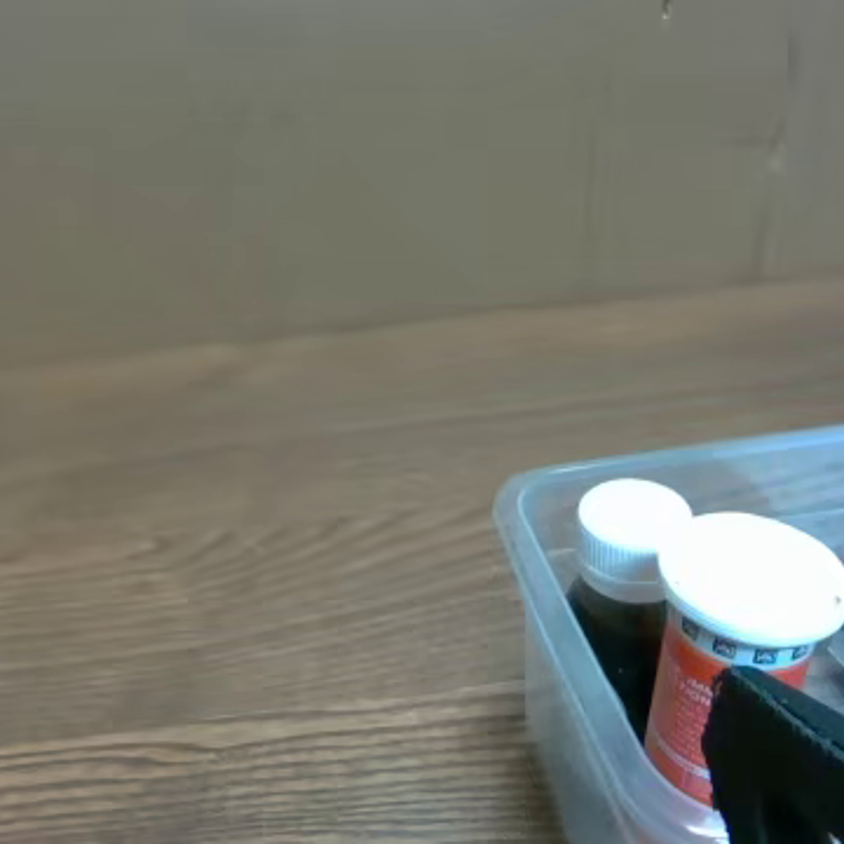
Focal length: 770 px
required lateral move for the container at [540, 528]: right
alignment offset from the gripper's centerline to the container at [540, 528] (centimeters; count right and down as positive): (6, 6)
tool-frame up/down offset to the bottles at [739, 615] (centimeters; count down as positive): 2
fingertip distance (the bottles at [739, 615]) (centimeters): 9
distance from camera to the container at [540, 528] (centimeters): 24
